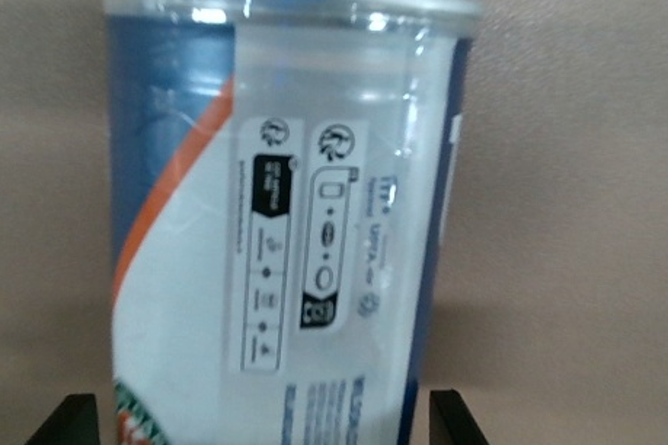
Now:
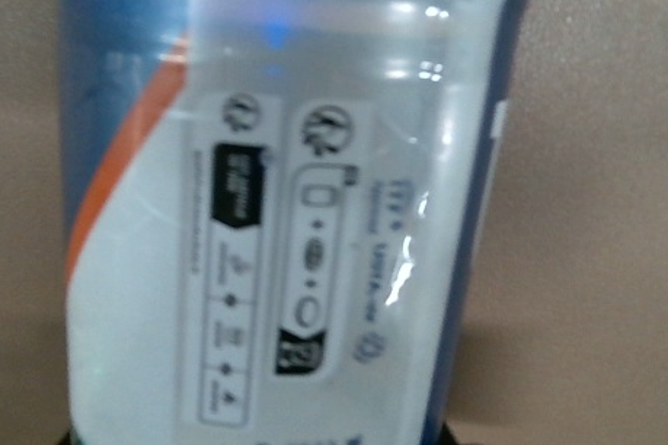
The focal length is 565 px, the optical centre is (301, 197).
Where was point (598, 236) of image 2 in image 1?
[548, 217]
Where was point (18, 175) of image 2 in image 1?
[48, 190]
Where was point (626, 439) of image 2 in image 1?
[589, 396]
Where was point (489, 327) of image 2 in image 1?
[461, 302]
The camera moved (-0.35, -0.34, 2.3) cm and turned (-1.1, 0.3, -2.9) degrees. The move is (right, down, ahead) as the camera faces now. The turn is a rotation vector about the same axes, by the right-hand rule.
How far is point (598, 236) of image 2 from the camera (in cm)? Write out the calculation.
Match in image 1: (548, 217)
Lens distortion: small
With the camera's turn undone = (548, 217) rotated by (1.1, -0.3, 2.9) degrees = (543, 218)
Parallax in x = 543 − 598 = -55 px
Pixels from centre = 543 − 301 = 242 px
Depth = (focal length × move right − pixels from centre × move ahead) / parallax = (565 × (-0.35) − 242 × 2.3) / (-55) = (-197.75 − 556.6) / (-55) = -754.35 / (-55) = 13.7 cm
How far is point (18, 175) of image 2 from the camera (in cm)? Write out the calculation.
Match in image 1: (48, 190)
Lens distortion: small
With the camera's turn undone = (48, 190) rotated by (1.1, -0.3, 2.9) degrees = (45, 166)
Parallax in x = 45 − 18 = 27 px
Pixels from centre = 45 − 301 = -256 px
Depth = (focal length × move right − pixels from centre × move ahead) / parallax = (565 × (-0.35) − (-256) × 2.3) / 27 = (-197.75 − (-588.8)) / 27 = 391.05 / 27 = 14.5 cm
